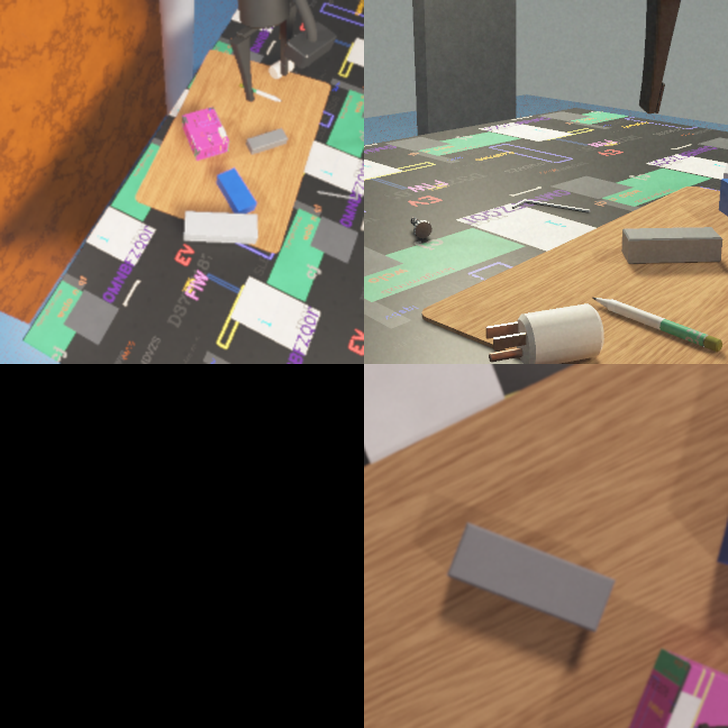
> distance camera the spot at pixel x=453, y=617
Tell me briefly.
Maybe 22 cm.
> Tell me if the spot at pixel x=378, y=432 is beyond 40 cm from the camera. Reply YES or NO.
NO
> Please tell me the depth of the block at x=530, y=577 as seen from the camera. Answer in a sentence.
It's 20 cm away.
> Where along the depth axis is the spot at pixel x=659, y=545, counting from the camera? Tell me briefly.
Around 23 cm.
